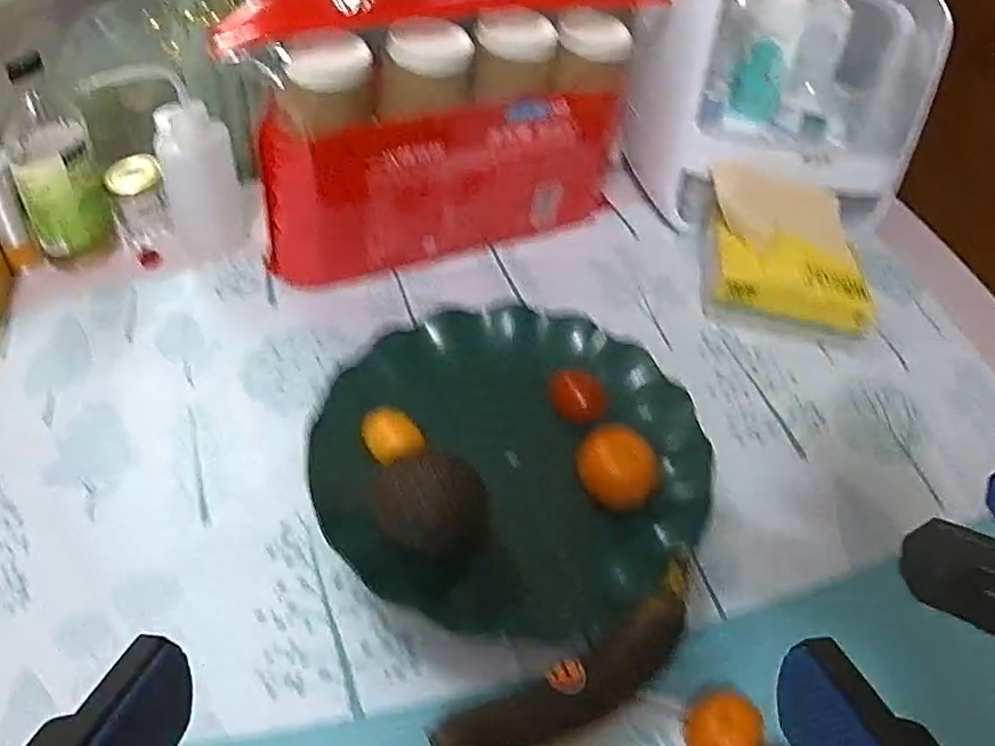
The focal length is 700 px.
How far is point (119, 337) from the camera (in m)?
0.48
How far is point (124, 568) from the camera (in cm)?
37.0
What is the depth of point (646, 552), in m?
0.38
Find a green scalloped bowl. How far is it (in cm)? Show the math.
Position in the image: (559, 565)
Opposite edges: (308, 453), (711, 487)
Size in the image = sqrt((711 - 308)^2 + (487 - 453)^2) = 404 px
Real size: about 23.7 cm
Depth = focal length * real size / size in the image = 700 * 23.7 / 404 = 41.1 cm
